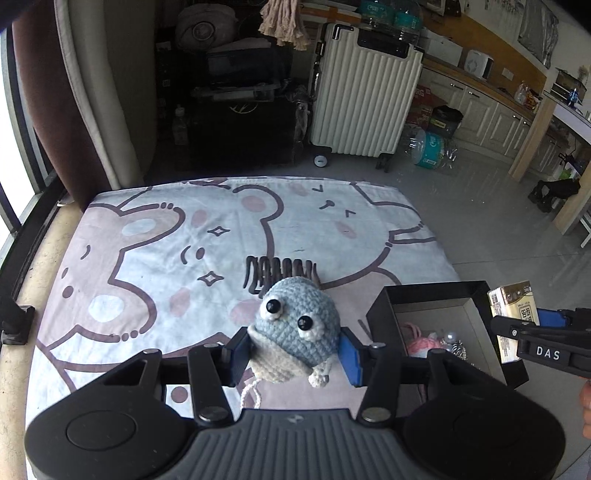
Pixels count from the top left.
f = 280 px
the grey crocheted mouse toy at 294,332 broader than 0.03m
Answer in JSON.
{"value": true}
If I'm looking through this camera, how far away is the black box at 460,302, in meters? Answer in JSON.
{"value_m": 0.400}
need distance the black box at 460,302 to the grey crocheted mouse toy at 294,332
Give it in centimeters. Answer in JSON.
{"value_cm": 38.9}
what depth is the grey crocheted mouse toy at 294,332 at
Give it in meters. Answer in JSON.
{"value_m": 0.129}
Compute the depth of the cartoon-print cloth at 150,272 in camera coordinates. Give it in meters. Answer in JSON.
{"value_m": 0.377}
